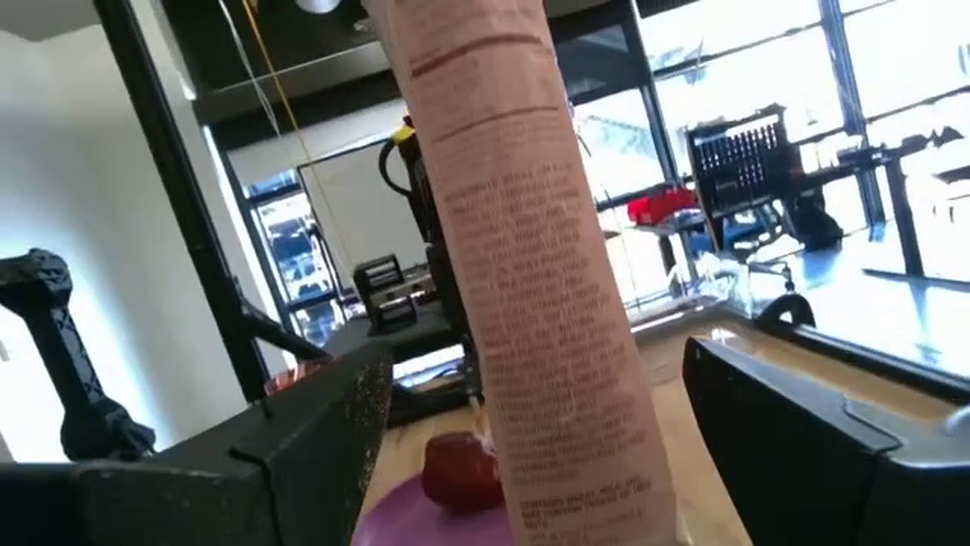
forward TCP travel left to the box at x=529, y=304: 0.03 meters.
